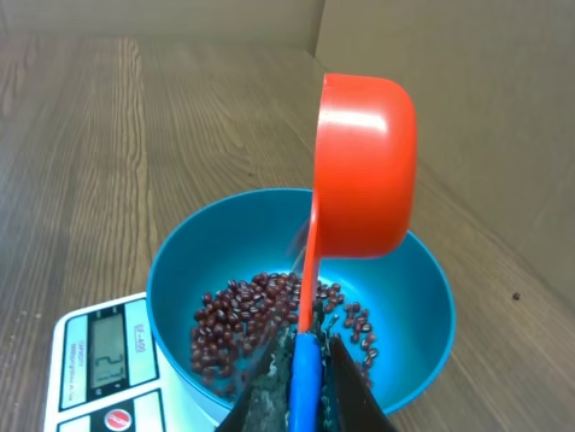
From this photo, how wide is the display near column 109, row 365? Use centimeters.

It measures about 2.2 cm.

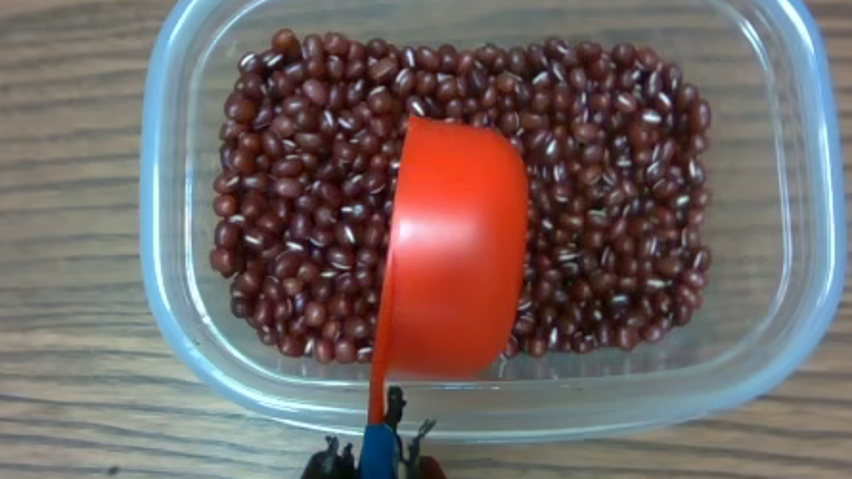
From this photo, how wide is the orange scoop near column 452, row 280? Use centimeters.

It measures about 2.9 cm.

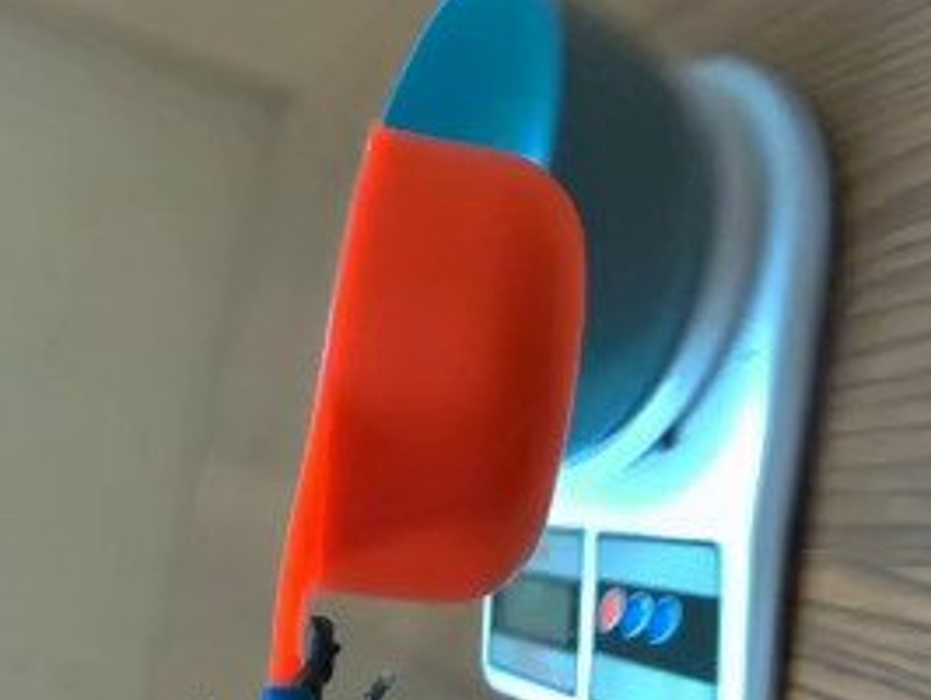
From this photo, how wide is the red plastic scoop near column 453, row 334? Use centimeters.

It measures about 2.9 cm.

